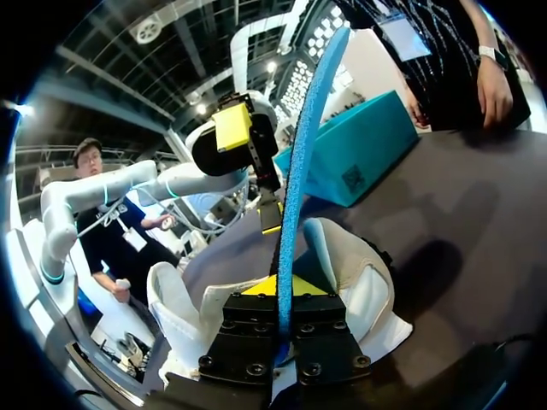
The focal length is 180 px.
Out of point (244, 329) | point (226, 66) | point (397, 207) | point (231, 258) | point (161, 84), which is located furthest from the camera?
point (226, 66)

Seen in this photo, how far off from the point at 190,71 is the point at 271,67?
3.590 m

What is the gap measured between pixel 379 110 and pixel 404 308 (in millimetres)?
365

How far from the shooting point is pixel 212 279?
18.21 inches

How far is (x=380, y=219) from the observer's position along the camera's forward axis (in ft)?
0.803

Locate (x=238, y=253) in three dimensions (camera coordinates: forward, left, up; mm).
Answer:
(507, 137, -127)

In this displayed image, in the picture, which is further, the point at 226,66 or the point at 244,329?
the point at 226,66

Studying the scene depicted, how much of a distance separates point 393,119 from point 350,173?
7.38 inches

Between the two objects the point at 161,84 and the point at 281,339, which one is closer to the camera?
the point at 281,339

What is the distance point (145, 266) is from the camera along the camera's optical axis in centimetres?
69.6

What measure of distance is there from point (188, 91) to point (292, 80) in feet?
15.094

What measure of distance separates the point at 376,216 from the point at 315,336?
23.7 cm

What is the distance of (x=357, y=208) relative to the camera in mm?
308

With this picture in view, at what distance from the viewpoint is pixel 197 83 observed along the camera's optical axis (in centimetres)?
471.5

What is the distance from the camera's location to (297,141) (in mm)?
66

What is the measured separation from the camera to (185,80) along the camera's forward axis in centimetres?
426.6

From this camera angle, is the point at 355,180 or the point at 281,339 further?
the point at 355,180

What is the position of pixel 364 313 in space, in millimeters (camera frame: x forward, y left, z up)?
(92, -50, -65)

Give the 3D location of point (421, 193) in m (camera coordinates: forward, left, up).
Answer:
(0.217, -0.208, 0.025)

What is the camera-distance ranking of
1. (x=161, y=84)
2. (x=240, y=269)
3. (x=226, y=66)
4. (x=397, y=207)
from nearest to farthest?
1. (x=397, y=207)
2. (x=240, y=269)
3. (x=161, y=84)
4. (x=226, y=66)

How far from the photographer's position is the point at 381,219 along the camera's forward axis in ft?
0.796

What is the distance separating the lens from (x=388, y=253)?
0.186 metres

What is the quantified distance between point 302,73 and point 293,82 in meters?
0.609
